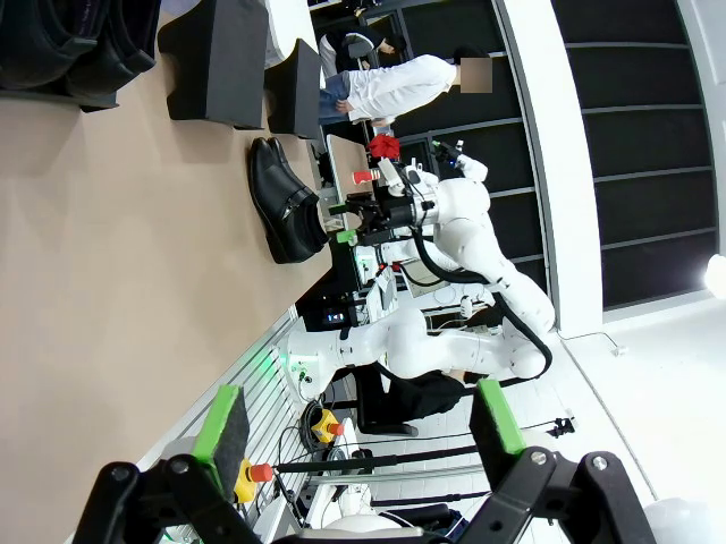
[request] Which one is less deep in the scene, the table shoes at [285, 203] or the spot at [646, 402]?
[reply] the table shoes at [285, 203]
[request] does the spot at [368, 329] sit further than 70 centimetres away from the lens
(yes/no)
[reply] yes
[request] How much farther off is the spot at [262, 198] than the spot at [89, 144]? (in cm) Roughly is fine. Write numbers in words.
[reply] forty-two centimetres
